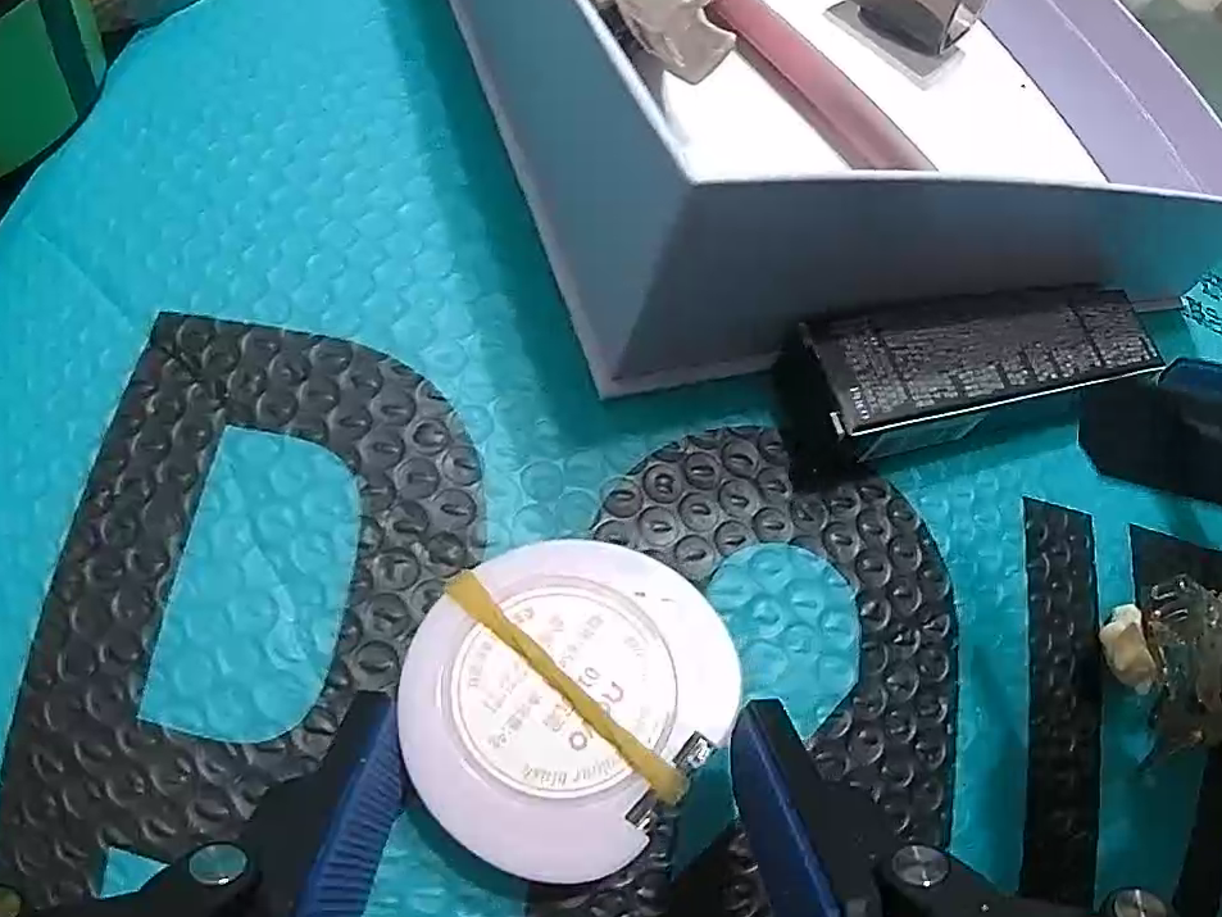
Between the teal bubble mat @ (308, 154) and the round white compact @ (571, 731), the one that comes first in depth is the round white compact.
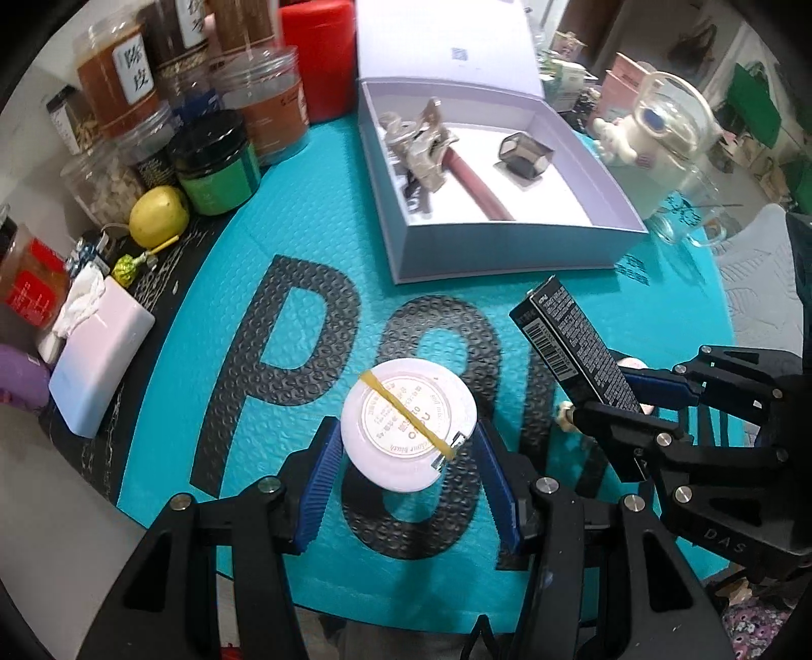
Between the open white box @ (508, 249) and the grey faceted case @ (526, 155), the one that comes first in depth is the open white box.
